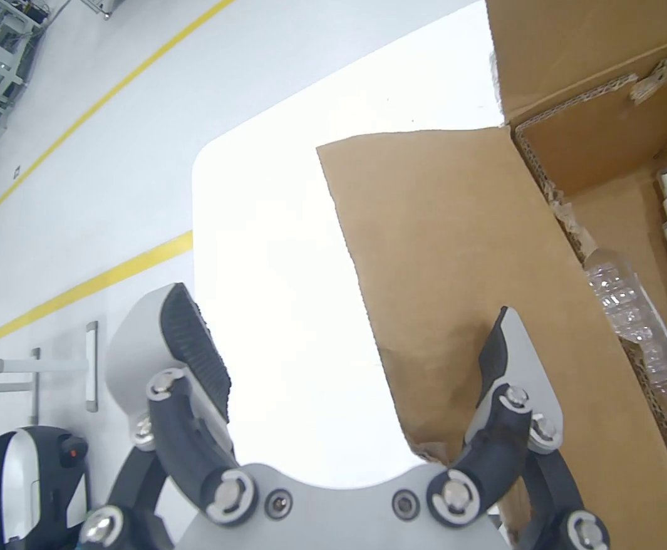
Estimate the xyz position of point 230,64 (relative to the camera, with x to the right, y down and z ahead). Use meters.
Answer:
(-0.539, -1.094, 1.591)

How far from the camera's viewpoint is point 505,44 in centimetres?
14.9

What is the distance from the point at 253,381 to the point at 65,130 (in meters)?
3.082

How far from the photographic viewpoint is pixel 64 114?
7.969ft

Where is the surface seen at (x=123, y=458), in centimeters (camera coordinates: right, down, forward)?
(-100.0, 86.6, 134.5)

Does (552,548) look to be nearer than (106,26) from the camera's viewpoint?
Yes

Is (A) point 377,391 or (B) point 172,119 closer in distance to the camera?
(A) point 377,391

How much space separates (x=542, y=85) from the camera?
164mm

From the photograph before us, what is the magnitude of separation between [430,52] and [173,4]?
2521 mm

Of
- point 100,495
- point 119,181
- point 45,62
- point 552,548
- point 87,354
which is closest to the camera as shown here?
point 552,548

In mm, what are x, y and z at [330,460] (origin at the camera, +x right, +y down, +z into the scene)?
(-3, 223, 343)

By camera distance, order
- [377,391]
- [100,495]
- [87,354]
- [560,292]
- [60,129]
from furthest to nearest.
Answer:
[60,129], [87,354], [100,495], [377,391], [560,292]

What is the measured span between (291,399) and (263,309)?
13.1cm

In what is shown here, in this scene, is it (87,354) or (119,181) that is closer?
(87,354)

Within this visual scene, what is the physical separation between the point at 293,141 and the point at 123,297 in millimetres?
1578

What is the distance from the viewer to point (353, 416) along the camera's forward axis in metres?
0.342

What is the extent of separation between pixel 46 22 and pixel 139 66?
3.011 m

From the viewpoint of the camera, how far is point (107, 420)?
4.755 ft

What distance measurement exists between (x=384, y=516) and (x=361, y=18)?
1665 mm

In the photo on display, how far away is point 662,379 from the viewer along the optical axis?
0.224 metres

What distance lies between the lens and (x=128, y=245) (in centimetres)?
165.8

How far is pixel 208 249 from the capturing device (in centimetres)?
50.1

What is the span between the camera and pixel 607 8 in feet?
0.429
